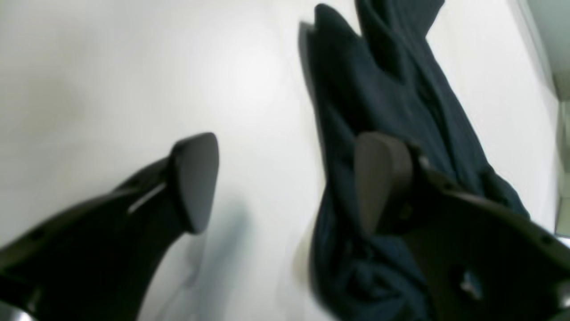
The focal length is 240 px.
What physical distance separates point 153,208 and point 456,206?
0.267ft

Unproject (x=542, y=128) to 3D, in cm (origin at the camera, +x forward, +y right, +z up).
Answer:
(49.2, 52.3, 7.1)

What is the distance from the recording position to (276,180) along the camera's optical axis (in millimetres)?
173

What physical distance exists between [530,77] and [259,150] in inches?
22.56

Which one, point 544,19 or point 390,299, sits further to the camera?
point 544,19

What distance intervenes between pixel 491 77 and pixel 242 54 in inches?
15.41

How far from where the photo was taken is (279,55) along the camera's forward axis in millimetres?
176

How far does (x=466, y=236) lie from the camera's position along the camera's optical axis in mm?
60

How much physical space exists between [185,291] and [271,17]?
190 millimetres

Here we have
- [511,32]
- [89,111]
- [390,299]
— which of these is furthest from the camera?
[511,32]

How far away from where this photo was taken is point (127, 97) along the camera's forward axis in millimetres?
129

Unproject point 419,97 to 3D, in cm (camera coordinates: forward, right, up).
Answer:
(24.3, 13.0, 6.6)

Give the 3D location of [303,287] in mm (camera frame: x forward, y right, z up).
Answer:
(183, 10, -94)

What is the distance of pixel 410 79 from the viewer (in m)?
0.238

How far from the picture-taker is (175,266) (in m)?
0.140

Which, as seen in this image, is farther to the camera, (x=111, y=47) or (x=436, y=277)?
(x=111, y=47)

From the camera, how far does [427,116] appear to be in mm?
241

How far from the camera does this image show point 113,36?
0.127 m

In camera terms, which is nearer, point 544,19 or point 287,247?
point 287,247

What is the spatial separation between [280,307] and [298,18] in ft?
0.708

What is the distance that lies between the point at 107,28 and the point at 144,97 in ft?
0.127

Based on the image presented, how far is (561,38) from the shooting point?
50.2cm

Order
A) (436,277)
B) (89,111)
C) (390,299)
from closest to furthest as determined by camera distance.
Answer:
(436,277), (89,111), (390,299)
